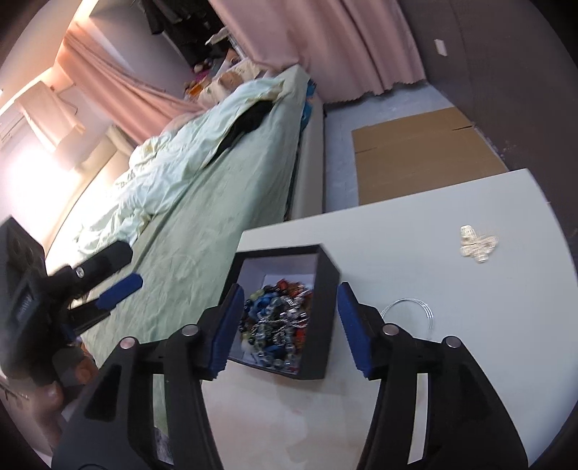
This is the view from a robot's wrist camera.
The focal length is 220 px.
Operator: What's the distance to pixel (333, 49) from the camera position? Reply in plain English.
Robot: Pixel (333, 49) sits about 102.8 cm away.
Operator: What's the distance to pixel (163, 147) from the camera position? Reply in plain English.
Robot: Pixel (163, 147) sits about 116.1 cm away.
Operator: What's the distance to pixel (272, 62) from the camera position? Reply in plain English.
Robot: Pixel (272, 62) sits about 109.9 cm away.
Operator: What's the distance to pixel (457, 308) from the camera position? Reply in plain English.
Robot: Pixel (457, 308) sits about 14.6 cm away.
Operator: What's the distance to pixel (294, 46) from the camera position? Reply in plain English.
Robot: Pixel (294, 46) sits about 108.1 cm away.
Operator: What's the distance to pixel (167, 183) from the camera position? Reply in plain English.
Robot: Pixel (167, 183) sits about 66.4 cm away.
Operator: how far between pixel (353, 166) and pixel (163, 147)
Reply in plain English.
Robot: I get 112.4 cm.
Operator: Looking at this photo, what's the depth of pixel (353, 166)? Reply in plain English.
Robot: I'd say 101.0 cm.
